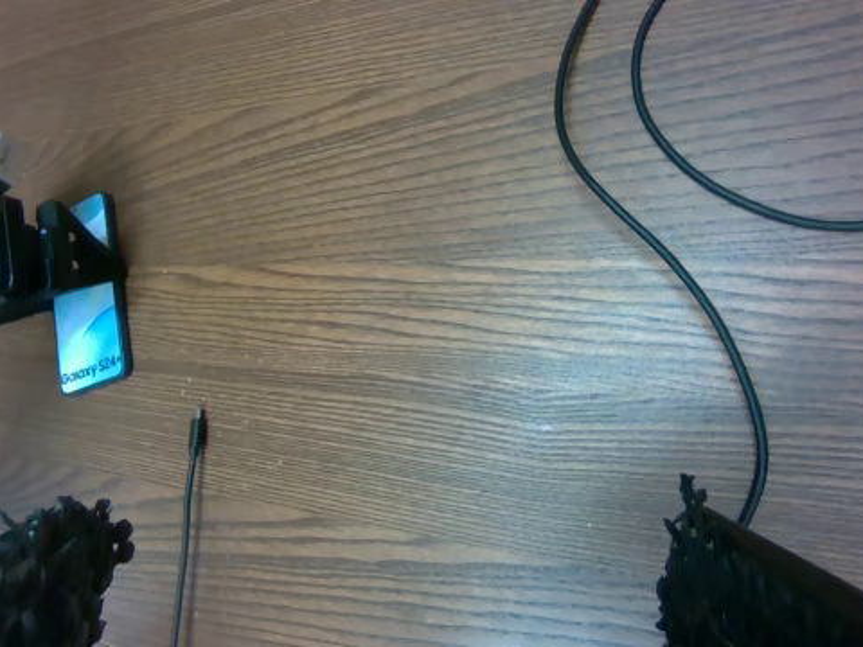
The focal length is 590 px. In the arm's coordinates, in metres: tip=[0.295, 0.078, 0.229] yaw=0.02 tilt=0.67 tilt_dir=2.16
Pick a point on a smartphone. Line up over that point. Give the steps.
Smartphone: pixel (94, 347)
Going straight down, the gripper lands at: (570, 434)
Offset right in the picture ≈ -0.361 m
Offset up in the picture ≈ 0.053 m
Picture right, in the arm's axes = (cos(yaw), sin(yaw)) = (cos(0.02), sin(0.02)) = (1.000, 0.020)
Picture up, in the arm's axes = (-sin(yaw), cos(yaw)) = (-0.020, 1.000)
Move = offset right * picture right + offset up * picture up = -0.361 * (1.000, 0.020) + 0.053 * (-0.020, 1.000) = (-0.362, 0.046) m
Goal = tip + move = (0.295, 0.078) + (-0.362, 0.046) = (-0.067, 0.124) m
Distance to move = sqrt((-0.362)^2 + 0.046^2) = 0.365 m
Already lined up (within 0.02 m)? 0.365 >= 0.02, so no
